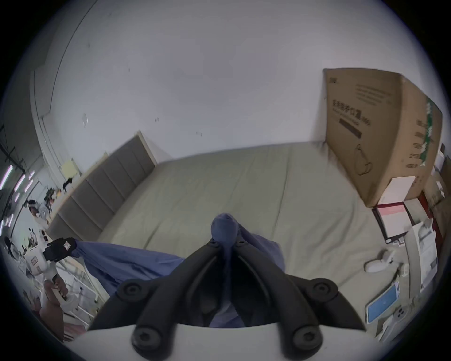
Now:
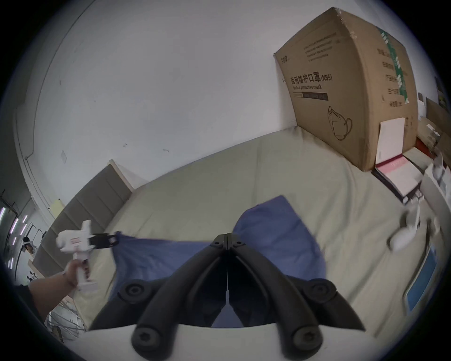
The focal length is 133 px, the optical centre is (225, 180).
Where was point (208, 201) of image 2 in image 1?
[241, 196]
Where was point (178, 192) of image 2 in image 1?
[210, 179]
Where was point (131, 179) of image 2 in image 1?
[156, 153]
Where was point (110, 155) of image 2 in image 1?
[137, 126]
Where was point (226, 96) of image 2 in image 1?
[269, 98]
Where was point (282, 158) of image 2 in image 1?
[307, 174]
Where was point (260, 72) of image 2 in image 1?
[306, 84]
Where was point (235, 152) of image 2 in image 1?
[266, 153]
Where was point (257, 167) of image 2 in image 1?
[285, 176]
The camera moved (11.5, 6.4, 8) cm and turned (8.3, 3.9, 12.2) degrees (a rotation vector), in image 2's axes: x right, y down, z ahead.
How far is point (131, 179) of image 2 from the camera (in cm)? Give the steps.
In image 1: (156, 153)
Lens distortion: too large to triangulate
Depth by eye: about 107.5 cm
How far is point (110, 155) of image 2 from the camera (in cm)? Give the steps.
In image 1: (137, 126)
Lens distortion: too large to triangulate
Depth by eye: about 93.5 cm
